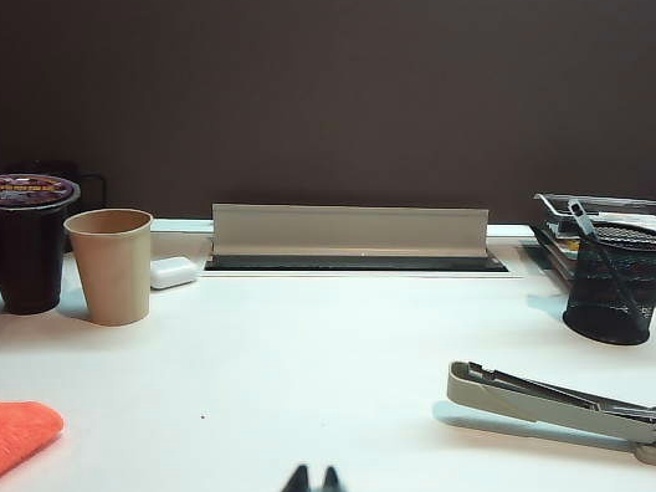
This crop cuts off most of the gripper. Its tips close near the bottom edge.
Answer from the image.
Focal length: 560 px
Left/right offset of the paper cup at x=112, y=246 with respect to the end effector? Answer in a sentence.

The horizontal offset in the image from the tool tip to the paper cup at x=112, y=246 is 21.5 cm to the left.

